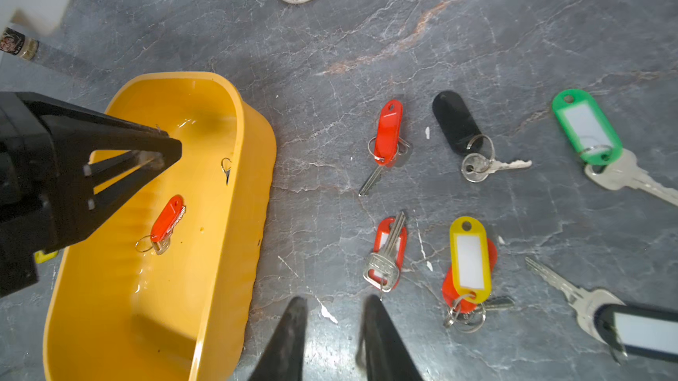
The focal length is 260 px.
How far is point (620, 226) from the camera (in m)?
0.153
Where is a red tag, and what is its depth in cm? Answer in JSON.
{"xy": [390, 118], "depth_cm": 20.2}
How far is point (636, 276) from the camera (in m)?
0.147
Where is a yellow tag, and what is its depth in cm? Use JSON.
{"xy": [471, 268], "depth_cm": 16.7}
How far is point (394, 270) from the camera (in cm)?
18.9
